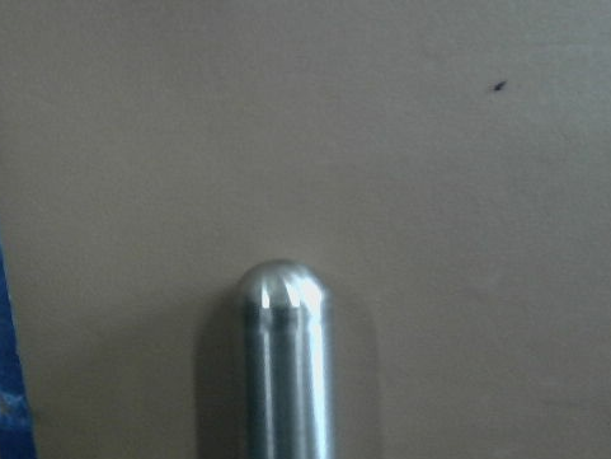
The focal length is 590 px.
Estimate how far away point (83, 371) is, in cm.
15.4
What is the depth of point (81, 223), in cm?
15.1
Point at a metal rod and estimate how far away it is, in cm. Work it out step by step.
Pixel: (285, 300)
Edges: (246, 376), (331, 373)
Size in pixels = sqrt((331 - 246)^2 + (376 - 373)^2) = 85 px
Physical size: about 2.1 cm
Distance from the camera = focal length * physical size / size in pixels = 590 * 2.1 / 85 = 14.6 cm
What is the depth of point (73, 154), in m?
0.150
